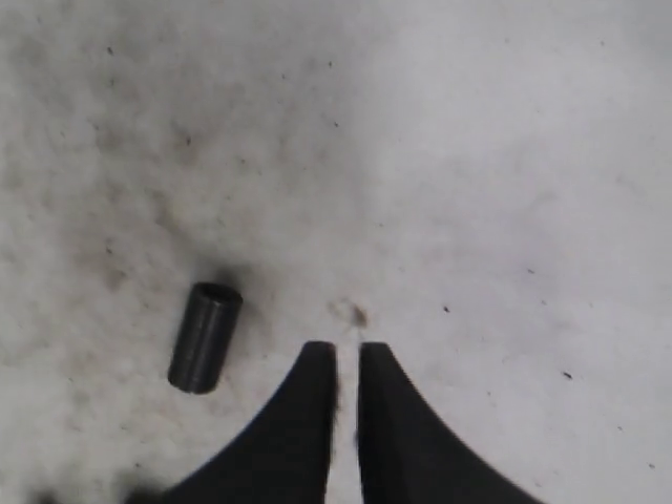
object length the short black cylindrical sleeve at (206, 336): 38 millimetres
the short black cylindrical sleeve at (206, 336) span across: 18 millimetres
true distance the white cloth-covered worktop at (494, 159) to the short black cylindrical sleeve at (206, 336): 114 millimetres
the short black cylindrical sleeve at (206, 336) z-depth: 176 millimetres
